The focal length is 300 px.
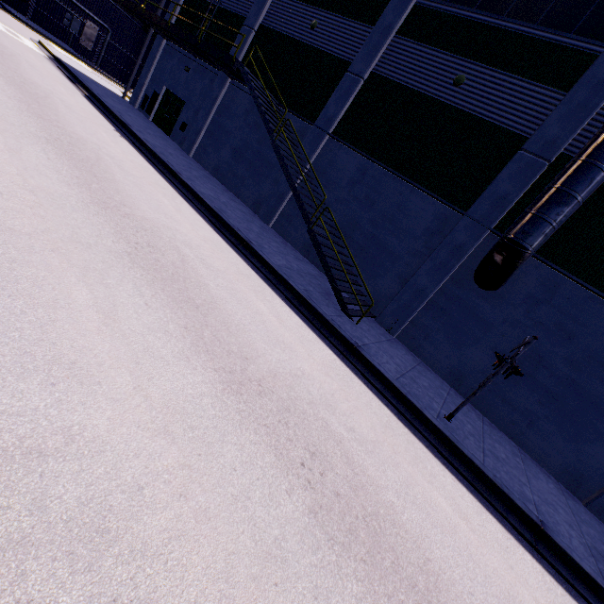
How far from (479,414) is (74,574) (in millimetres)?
11054

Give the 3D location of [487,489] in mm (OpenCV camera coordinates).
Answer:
(3826, 3865, 6230)

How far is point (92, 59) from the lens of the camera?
32.3 metres

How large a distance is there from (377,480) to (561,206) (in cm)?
878

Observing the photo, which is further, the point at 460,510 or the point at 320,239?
the point at 320,239

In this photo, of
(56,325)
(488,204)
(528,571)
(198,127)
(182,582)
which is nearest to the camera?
(182,582)

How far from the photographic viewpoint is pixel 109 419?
2.81 metres

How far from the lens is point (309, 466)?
12.6 ft

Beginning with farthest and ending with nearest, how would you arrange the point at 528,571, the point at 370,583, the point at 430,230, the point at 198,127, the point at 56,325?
1. the point at 198,127
2. the point at 430,230
3. the point at 528,571
4. the point at 56,325
5. the point at 370,583

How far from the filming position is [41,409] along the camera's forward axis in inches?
99.9

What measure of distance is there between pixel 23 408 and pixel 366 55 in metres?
16.0

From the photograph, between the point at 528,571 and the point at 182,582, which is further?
the point at 528,571

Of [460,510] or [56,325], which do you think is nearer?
[56,325]

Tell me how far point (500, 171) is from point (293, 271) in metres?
7.79

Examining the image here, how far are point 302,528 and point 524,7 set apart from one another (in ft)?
53.0

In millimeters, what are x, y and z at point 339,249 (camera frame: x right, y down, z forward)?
(1622, -2279, 13141)

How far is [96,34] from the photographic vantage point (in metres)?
31.0

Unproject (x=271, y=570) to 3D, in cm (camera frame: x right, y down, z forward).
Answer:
(-26, 230, 259)

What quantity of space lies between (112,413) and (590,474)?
40.6 ft

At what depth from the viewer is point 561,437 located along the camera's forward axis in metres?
9.11

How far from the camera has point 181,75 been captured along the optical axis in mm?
19391

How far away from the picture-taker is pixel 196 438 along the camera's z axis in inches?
126

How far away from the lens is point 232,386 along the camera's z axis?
13.8ft
